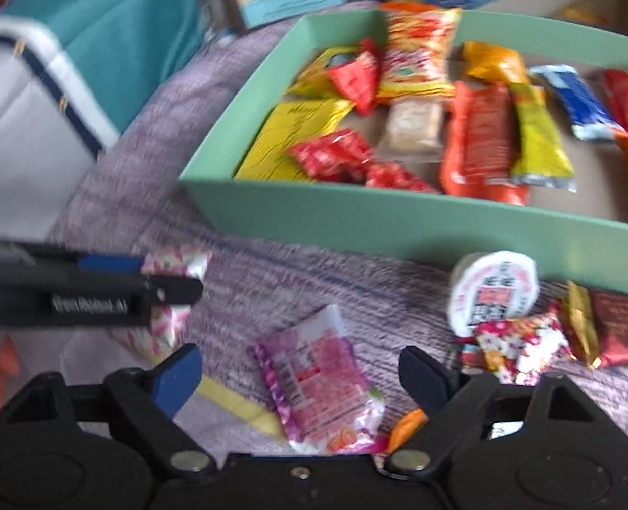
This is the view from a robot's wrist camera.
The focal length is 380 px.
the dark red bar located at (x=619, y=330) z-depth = 144 millimeters.
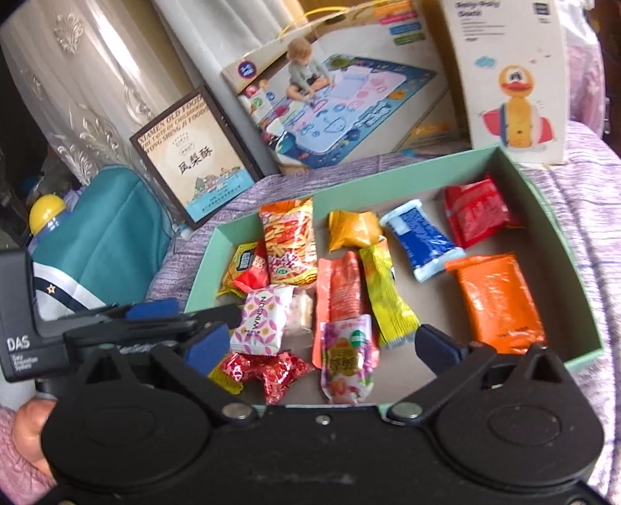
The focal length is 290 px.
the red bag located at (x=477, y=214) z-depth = 254 millimeters.
